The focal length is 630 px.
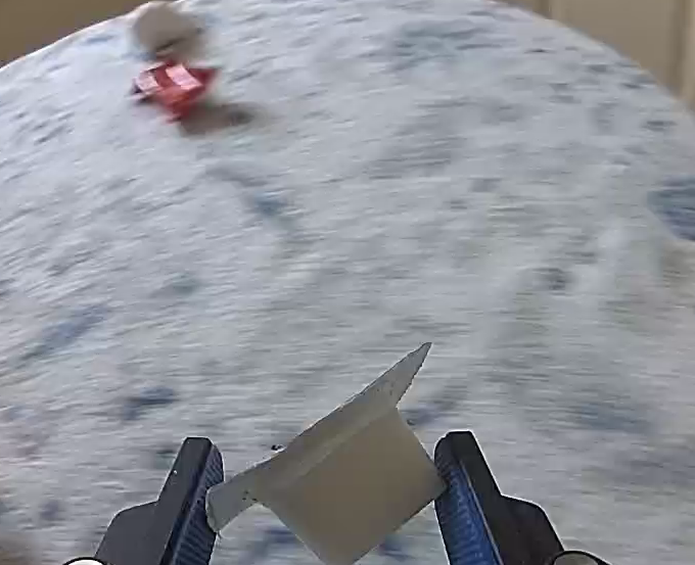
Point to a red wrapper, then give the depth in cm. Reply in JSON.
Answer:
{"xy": [174, 85], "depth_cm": 29.7}

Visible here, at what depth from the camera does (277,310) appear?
0.190 metres

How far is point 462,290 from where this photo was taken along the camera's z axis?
7.25 inches

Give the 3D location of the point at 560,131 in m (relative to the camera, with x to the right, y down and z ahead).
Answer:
(0.085, -0.060, 0.238)

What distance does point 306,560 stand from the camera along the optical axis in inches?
5.19

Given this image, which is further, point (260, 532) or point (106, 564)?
point (260, 532)

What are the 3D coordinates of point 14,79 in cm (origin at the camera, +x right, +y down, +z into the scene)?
(-24.2, -15.1, 40.0)

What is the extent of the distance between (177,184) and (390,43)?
0.478 feet

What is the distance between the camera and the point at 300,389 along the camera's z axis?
0.549ft

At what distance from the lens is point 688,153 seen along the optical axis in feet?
0.713

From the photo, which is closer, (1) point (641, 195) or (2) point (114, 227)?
(1) point (641, 195)

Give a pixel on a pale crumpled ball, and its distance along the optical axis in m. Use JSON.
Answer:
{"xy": [166, 26], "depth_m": 0.368}

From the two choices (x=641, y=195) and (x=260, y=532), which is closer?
(x=260, y=532)

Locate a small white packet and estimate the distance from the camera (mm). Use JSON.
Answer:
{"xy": [353, 499], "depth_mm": 106}

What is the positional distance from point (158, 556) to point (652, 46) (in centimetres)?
100.4

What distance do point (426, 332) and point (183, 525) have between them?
103mm

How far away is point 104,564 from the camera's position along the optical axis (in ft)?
0.235

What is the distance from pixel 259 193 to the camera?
9.31 inches

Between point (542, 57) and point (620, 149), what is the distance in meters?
0.088

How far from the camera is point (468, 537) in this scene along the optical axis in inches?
3.57
